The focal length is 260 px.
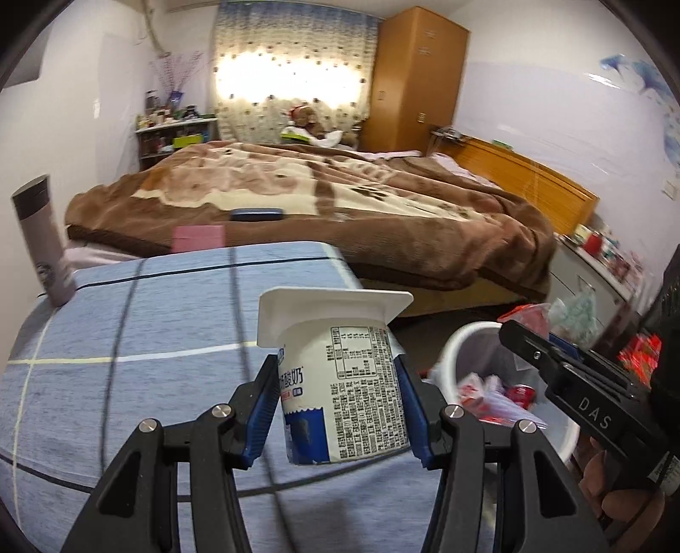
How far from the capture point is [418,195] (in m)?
0.97

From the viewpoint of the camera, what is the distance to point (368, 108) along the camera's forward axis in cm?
201.7

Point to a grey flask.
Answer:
(42, 243)

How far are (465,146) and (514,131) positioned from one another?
42.4 cm

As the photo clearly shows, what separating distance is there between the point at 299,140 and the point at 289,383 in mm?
2375

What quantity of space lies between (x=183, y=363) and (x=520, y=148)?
75.31 inches

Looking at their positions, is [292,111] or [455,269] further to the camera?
[292,111]

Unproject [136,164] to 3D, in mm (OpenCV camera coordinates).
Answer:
(-1638, -1059, 1480)

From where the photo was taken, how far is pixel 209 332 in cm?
26.6

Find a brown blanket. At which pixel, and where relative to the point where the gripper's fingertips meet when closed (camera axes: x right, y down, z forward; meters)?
(340,200), offset (0.013, -0.332, 0.669)

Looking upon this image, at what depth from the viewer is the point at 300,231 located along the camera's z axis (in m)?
0.59

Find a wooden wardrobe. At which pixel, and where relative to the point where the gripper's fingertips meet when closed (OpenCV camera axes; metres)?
(416,77), offset (0.607, -1.670, 1.270)

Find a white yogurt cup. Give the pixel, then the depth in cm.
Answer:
(340, 379), 8.4 cm

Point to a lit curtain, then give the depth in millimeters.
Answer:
[293, 72], 1740 millimeters

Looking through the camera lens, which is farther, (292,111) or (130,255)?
(292,111)

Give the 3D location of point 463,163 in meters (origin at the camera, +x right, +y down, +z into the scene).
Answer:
(0.924, -0.951, 1.578)

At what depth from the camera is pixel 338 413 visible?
80 millimetres

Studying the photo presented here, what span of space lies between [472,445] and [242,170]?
3.402 ft

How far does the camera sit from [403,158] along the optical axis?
167.1 centimetres

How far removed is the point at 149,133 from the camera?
1.45 metres

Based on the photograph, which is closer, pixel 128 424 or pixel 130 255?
pixel 128 424

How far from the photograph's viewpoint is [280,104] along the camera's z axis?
1930mm
